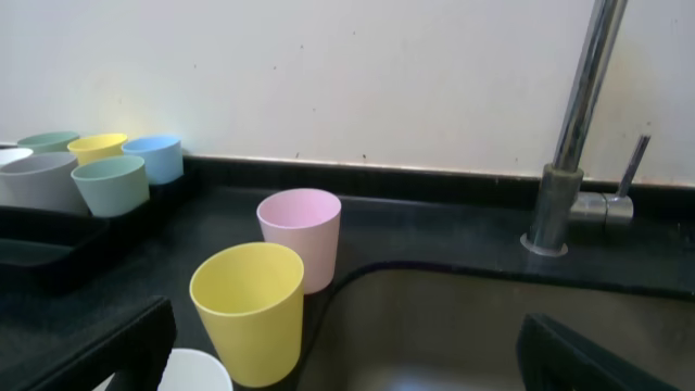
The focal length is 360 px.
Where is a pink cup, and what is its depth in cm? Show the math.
Pixel: (301, 235)
Opposite edges: (264, 236), (337, 244)
Size in the image = sqrt((337 - 264)^2 + (244 - 236)^2) = 73 px
True size: about 6.6 cm
Depth = focal length * true size / size in the image = 360 * 6.6 / 73 = 32.5 cm
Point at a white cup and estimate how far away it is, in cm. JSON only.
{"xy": [196, 373], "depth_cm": 26.0}
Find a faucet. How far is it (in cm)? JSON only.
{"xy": [575, 129], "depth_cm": 33.1}
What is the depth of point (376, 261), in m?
0.381
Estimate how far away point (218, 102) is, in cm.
53.2
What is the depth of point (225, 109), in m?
0.535
